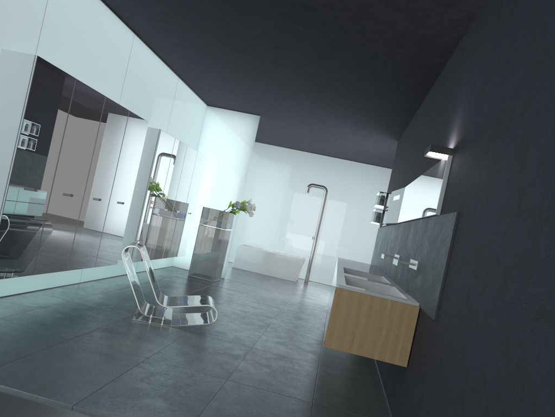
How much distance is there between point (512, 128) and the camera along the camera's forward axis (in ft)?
8.94

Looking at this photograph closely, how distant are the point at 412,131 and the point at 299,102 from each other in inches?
86.2

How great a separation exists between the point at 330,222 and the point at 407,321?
1038 cm

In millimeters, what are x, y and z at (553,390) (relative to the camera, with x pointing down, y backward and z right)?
(613, -1621, 933)

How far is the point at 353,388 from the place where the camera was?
16.3 ft

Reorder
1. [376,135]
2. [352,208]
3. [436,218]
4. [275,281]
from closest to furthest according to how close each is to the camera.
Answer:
[436,218] < [376,135] < [275,281] < [352,208]

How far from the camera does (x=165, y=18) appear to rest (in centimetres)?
640

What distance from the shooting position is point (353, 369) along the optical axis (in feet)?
18.6

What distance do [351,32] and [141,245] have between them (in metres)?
3.57

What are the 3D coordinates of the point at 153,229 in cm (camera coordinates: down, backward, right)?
(36, -848, -217)

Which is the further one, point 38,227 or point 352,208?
point 352,208

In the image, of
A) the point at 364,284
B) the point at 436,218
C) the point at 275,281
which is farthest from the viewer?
the point at 275,281

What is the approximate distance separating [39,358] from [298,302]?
6.37 metres

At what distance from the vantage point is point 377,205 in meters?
9.14

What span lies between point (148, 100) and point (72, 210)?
118 inches

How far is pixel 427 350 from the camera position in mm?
3557

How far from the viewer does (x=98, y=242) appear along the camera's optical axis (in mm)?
6624

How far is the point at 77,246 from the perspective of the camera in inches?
241

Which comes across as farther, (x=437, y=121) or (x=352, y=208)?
(x=352, y=208)

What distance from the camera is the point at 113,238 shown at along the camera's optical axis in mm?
7032

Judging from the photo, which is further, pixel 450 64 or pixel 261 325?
pixel 261 325

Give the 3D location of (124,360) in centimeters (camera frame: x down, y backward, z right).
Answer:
(136, -431, -137)

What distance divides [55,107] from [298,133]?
7683 millimetres
